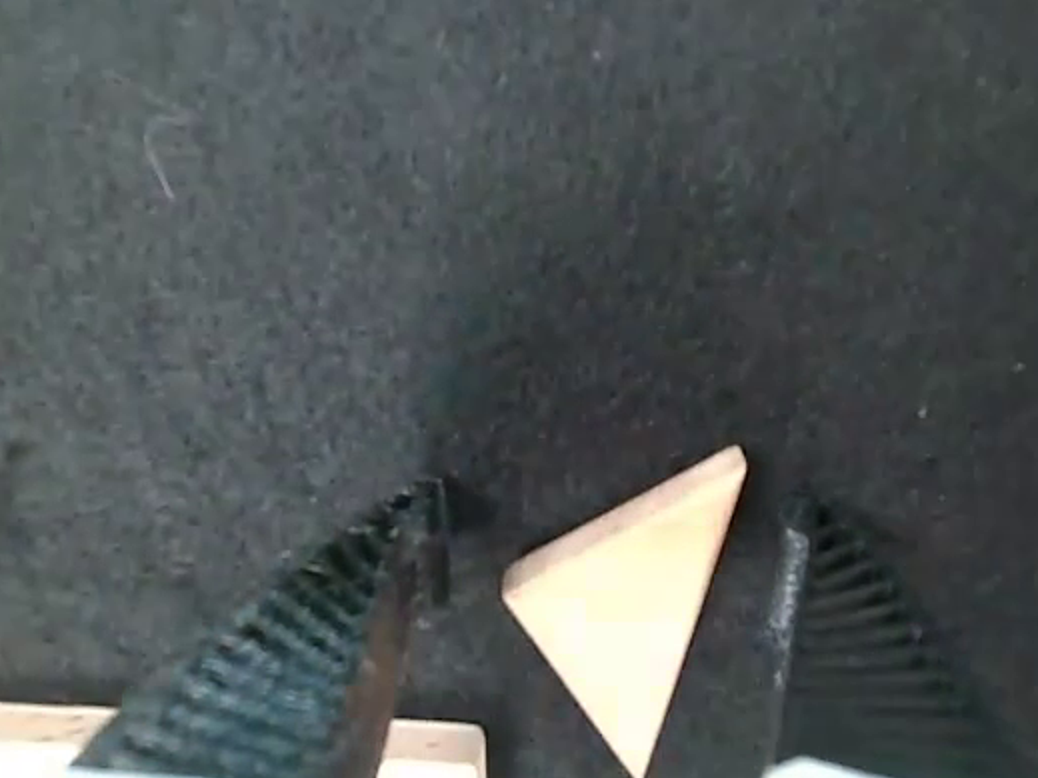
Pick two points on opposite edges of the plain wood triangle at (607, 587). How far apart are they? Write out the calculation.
Actual span ≈ 2.5 cm
Edges: (520, 558), (696, 617)
Span in pixels = √((696 − 520)² + (617 − 558)²) = 186 px
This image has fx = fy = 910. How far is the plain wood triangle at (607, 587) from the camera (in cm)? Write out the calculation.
Depth = focal length × actual span ÷ span in pixels = 910 × 2.5 ÷ 186 = 12.2 cm
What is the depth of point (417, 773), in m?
0.136
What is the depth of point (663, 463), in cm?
11.8
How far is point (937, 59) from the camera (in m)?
0.098
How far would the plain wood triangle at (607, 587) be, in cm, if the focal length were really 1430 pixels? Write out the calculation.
Depth = focal length × actual span ÷ span in pixels = 1430 × 2.5 ÷ 186 = 19.2 cm
